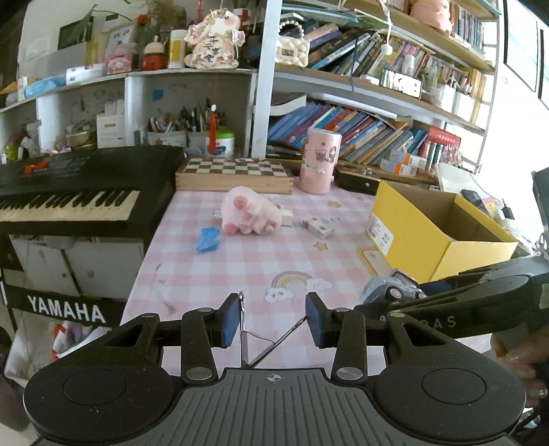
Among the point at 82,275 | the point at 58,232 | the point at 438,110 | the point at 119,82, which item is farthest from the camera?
the point at 82,275

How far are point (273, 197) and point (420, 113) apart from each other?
0.827 m

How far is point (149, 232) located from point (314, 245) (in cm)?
30.5

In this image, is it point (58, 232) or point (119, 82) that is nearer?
point (58, 232)

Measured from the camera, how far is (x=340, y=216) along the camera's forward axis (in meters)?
0.560

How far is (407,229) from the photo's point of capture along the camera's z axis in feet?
1.226

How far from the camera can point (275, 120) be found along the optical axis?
0.763m

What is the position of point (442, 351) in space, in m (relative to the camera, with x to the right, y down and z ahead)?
(0.051, 0.038, 0.058)

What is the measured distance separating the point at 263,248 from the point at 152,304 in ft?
0.661

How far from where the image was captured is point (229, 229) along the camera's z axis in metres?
0.436

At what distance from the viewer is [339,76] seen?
642 mm

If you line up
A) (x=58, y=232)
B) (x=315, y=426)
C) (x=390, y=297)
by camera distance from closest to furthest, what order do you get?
(x=315, y=426) < (x=390, y=297) < (x=58, y=232)

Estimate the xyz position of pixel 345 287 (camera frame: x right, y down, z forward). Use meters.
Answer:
(0.104, 0.094, 0.358)

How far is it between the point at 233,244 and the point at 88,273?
0.903 metres

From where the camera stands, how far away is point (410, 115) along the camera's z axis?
884mm

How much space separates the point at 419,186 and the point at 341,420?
3.248 feet

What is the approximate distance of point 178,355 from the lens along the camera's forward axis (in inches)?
9.12

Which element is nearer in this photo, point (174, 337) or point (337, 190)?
point (174, 337)

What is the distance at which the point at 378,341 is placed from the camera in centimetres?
8.6

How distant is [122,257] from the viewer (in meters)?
0.880

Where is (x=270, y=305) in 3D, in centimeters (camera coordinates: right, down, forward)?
(-0.5, 10.5, 31.4)

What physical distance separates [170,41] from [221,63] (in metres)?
0.192
